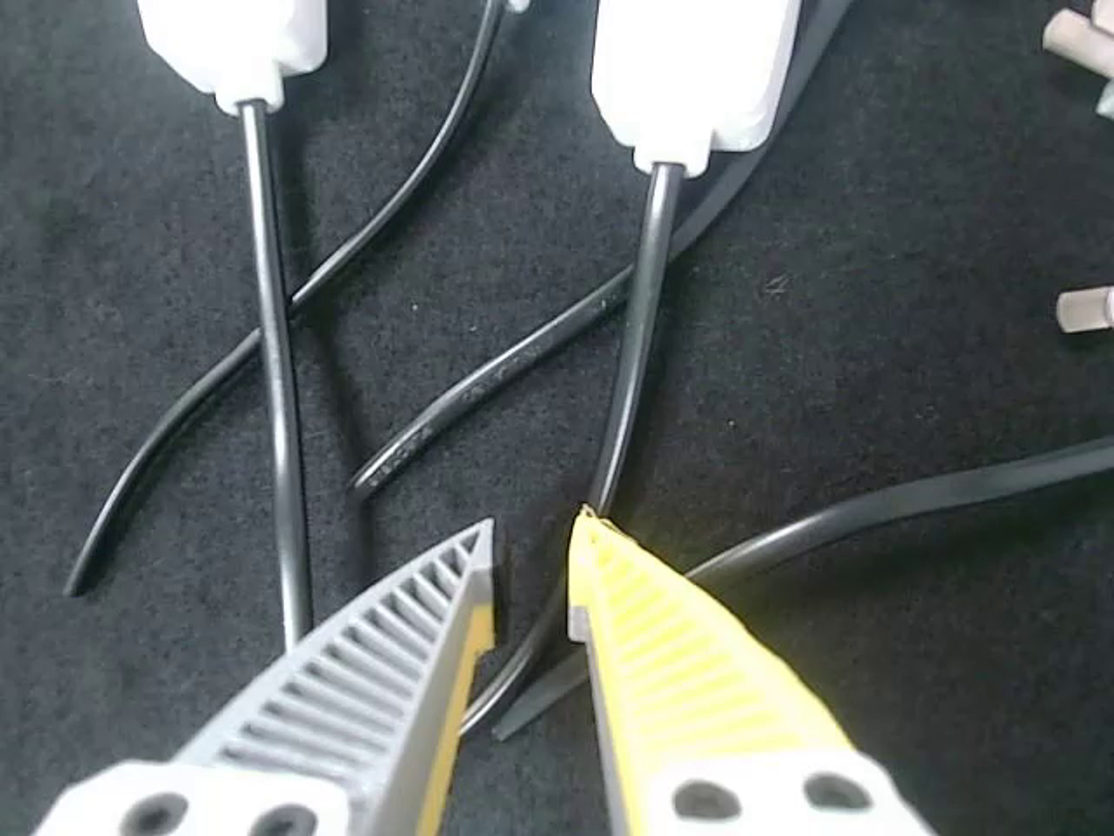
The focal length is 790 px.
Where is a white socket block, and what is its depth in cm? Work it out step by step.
Position in the image: (234, 47)
Endpoints: (161, 57), (324, 57)
Size in the image = 324 - 161 = 163 px
Physical size ≈ 2.9 cm
Depth = focal length * physical size / size in the image = 790 * 2.9 / 163 = 14.1 cm
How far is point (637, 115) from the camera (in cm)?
12.9
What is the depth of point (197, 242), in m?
0.153
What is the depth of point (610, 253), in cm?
14.2
